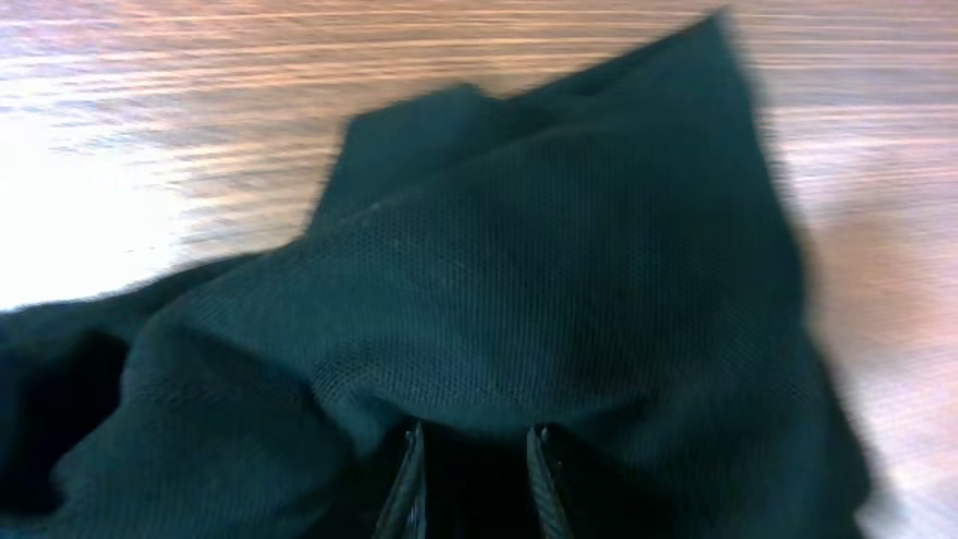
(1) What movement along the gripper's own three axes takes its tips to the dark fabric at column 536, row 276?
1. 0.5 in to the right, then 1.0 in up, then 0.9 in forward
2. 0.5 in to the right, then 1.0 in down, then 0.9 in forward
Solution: 1. 0.5 in to the right, then 1.0 in up, then 0.9 in forward
